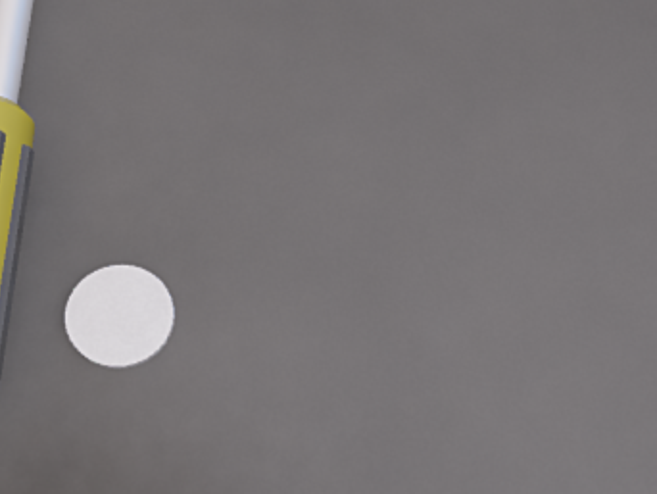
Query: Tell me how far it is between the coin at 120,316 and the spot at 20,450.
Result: 3.2 cm
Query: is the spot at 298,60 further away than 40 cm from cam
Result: nope
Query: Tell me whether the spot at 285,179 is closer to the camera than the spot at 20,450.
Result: nope
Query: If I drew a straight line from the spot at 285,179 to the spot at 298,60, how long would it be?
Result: 3.1 cm
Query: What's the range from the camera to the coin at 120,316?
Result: 17.5 cm
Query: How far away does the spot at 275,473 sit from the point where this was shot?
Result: 16.7 cm
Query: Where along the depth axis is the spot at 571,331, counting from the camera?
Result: 18.4 cm
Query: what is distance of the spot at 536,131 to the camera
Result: 20.4 cm
